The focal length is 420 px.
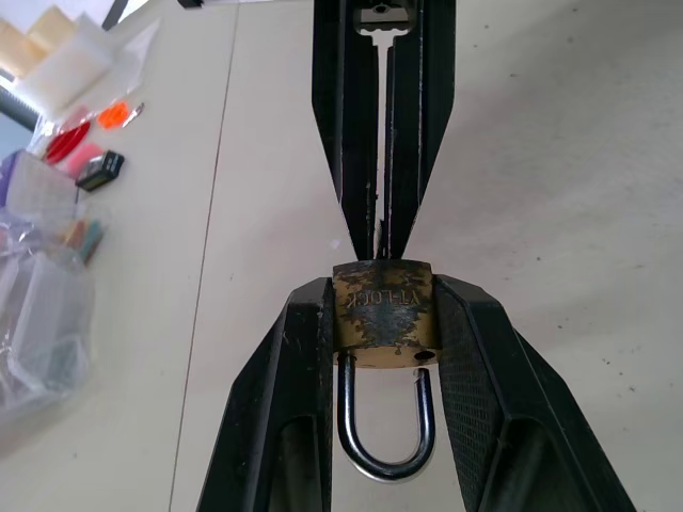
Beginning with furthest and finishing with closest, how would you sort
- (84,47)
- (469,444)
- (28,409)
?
1. (84,47)
2. (28,409)
3. (469,444)

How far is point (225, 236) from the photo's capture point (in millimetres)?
270

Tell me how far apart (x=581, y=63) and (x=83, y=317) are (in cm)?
33.5

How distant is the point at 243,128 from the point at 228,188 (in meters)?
0.06

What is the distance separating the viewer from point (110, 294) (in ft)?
1.00

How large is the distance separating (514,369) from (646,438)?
0.304 ft

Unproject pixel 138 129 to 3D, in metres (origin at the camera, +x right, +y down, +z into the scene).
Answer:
(-0.204, -0.129, 0.420)

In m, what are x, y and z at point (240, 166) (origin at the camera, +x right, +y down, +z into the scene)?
(-0.071, -0.064, 0.297)

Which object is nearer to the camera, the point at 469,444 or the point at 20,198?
the point at 469,444

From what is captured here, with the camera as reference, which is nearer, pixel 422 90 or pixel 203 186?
pixel 422 90

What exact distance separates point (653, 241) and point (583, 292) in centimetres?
2.9

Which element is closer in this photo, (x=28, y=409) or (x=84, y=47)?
(x=28, y=409)

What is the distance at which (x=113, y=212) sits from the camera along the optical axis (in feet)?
1.19

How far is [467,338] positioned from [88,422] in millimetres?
265

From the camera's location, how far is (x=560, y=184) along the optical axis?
0.17 m

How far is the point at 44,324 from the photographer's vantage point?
0.27 metres

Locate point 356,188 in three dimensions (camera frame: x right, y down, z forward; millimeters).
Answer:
(4, -16, 100)

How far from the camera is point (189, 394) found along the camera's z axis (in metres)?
0.23

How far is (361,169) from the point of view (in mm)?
98

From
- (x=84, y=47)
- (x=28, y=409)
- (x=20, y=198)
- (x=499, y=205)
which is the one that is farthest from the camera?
(x=84, y=47)

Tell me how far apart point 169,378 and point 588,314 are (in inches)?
8.29

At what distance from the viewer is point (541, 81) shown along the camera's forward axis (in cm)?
19.6

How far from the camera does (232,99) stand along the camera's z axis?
0.35 meters
